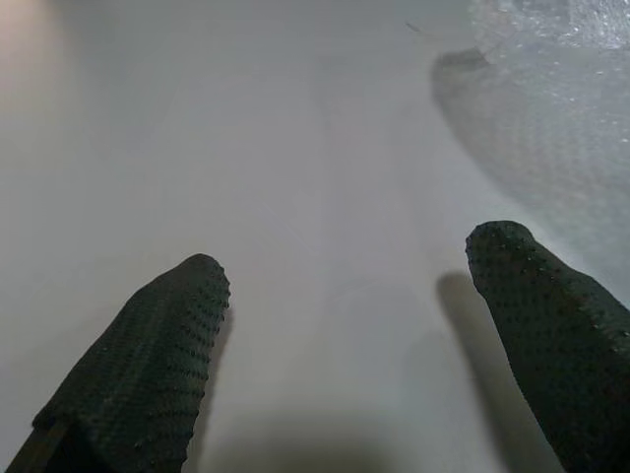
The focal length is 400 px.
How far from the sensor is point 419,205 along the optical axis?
5.71 inches

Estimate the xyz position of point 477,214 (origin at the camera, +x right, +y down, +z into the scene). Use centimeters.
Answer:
(5.6, -0.7, 14.1)

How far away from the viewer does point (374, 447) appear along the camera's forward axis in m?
0.088

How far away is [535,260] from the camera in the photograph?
7.7 centimetres

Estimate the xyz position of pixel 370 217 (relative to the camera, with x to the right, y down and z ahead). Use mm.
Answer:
(18, -6, 141)

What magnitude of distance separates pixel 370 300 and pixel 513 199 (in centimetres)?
7.3

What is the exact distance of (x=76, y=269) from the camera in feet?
0.412

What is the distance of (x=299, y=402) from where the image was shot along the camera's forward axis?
0.315 ft

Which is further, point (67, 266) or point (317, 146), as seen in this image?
point (317, 146)

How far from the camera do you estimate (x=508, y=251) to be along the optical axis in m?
0.083

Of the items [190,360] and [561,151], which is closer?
[190,360]

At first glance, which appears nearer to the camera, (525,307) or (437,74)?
(525,307)

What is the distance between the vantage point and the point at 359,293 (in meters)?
0.117

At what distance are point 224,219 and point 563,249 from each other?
11.3 centimetres

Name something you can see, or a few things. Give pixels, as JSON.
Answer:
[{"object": "bubble wrap", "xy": [560, 58]}]

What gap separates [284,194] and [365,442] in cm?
9.1

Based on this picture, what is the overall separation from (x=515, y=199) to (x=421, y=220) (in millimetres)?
39

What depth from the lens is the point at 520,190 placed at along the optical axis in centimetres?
15.2
